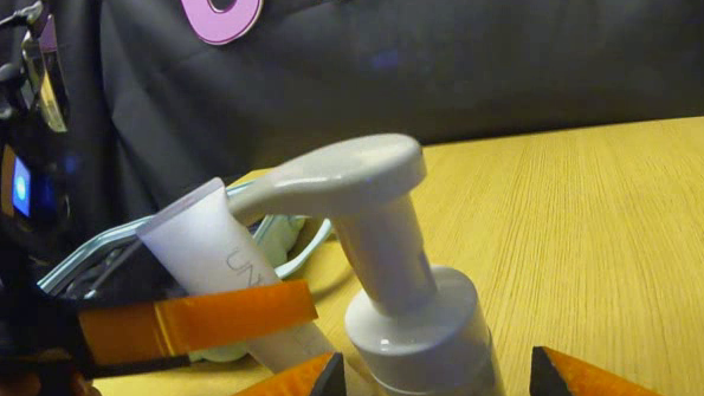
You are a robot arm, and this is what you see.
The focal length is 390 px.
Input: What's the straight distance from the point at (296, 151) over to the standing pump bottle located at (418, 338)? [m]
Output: 0.725 m
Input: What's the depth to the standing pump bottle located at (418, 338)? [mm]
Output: 105 mm
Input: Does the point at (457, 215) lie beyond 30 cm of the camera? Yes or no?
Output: yes
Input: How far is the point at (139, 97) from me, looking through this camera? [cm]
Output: 90.5 cm
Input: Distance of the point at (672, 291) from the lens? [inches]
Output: 7.6 in
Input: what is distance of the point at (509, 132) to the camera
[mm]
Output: 597 mm
